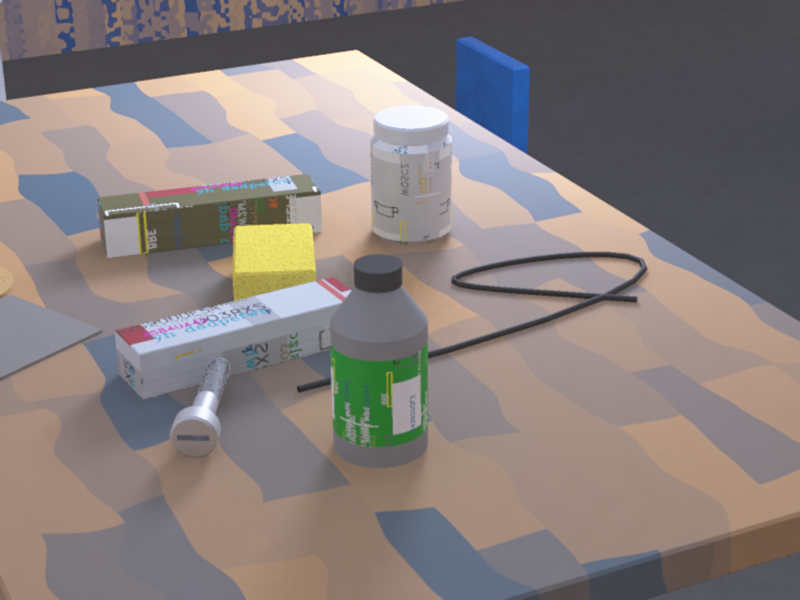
**Question:** Could you estimate how far point (435, 220) is from the camera? (in centimetres) Return JSON.
**Answer:** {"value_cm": 135.1}

**Question:** Could you estimate how far the sponge located at (272, 258) is from the camera? (in centimetres) Return JSON.
**Answer:** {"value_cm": 124.5}

**Question:** Could you estimate how far the jar located at (411, 175) is from the camera? (in centimetres) Return JSON.
**Answer:** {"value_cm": 132.7}

**Question:** Could you estimate how far point (115, 497) is from the camera? (in centimetres) Return JSON.
**Answer:** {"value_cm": 100.7}

